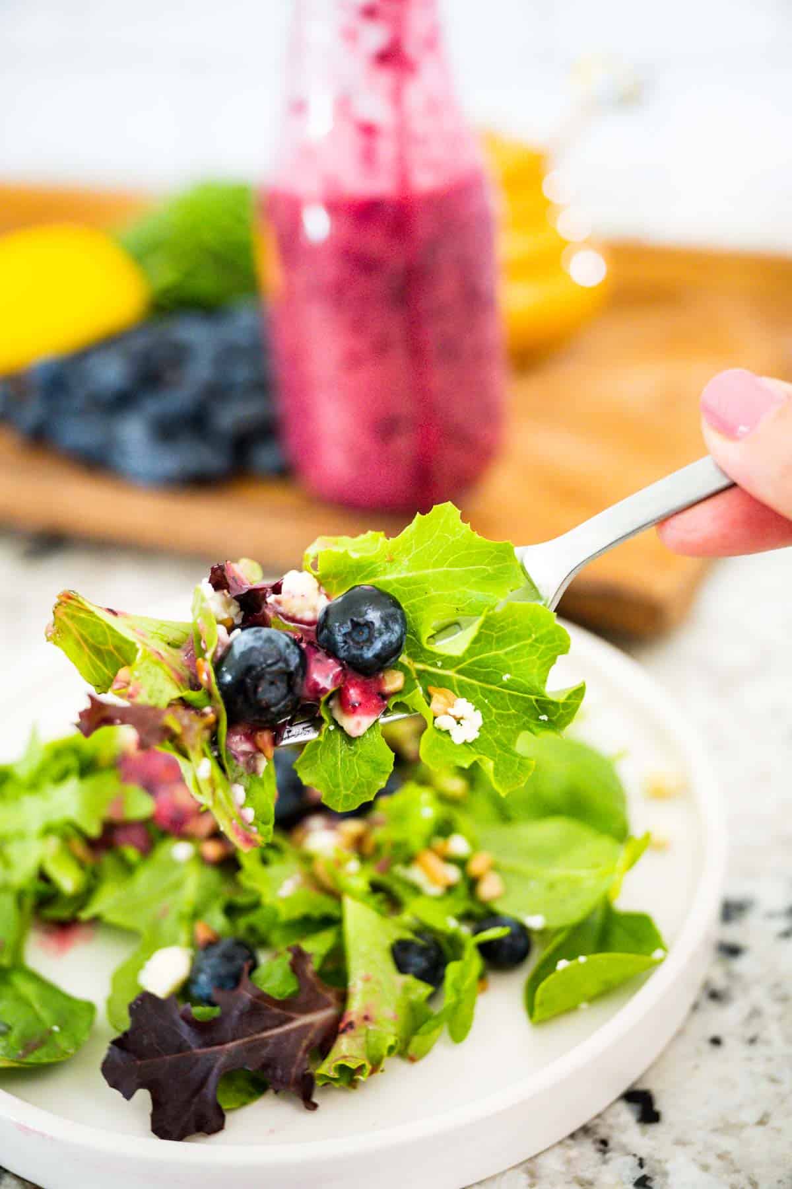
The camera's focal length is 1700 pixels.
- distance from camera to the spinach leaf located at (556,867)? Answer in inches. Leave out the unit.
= 13
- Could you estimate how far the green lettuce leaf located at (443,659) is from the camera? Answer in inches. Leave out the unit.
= 12
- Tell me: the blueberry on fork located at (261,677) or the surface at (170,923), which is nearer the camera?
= blueberry on fork located at (261,677)
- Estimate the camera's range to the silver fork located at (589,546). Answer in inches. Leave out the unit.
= 13
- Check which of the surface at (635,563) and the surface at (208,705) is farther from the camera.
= surface at (635,563)
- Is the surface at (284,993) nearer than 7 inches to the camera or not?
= no
